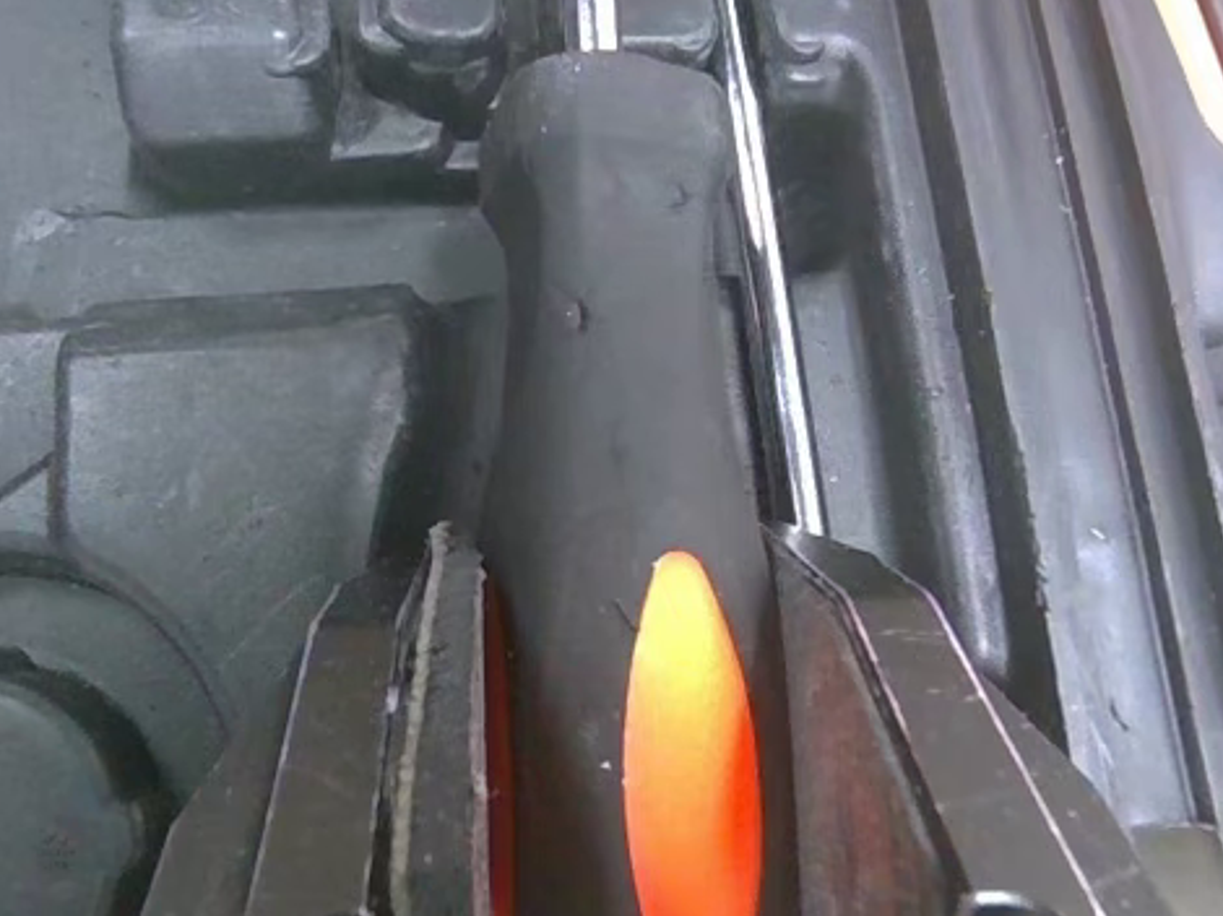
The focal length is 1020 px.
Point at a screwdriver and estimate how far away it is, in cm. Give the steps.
Position in the image: (625, 555)
Endpoints: (498, 454), (734, 440)
Size in the image = √((734 - 498)² + (454 - 440)²) = 236 px
Physical size ≈ 2.0 cm
Distance = focal length · physical size / size in the image = 1020 · 2.0 / 236 = 8.6 cm
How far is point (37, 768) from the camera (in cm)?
9.4
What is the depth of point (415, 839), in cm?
6.1
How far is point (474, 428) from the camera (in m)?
0.105
